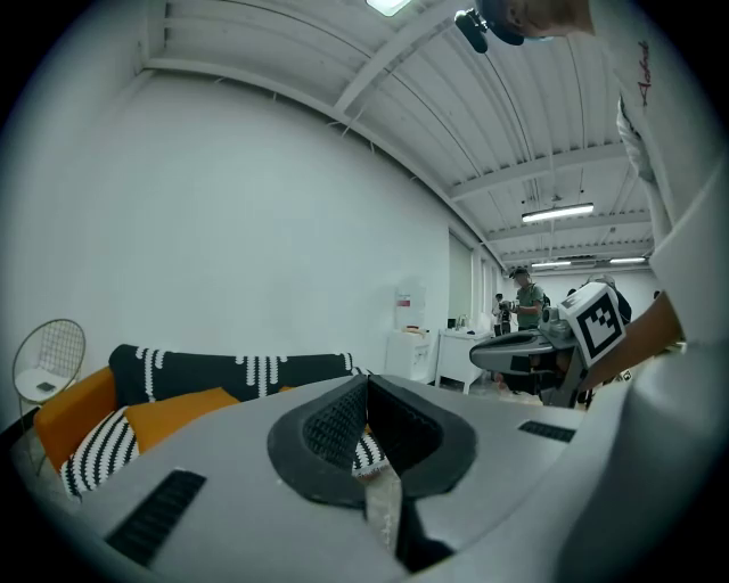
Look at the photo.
**Question:** Please tell me the depth of the surface at column 407, row 185 as seen from the camera.
A) 3.8 feet B) 6.5 feet
**Answer:** B

**Question:** Q: distance between the surface at column 407, row 185 and the surface at column 456, row 213?
A) 2.6 feet B) 4.8 feet
**Answer:** B

**Question:** How far off is the surface at column 485, row 182 from whoever took this picture?
A) 6.1 feet B) 12.5 feet
**Answer:** A

**Question:** Pick the nearer of the surface at column 441, row 197 and the surface at column 333, row 256.
A) the surface at column 441, row 197 B) the surface at column 333, row 256
**Answer:** B

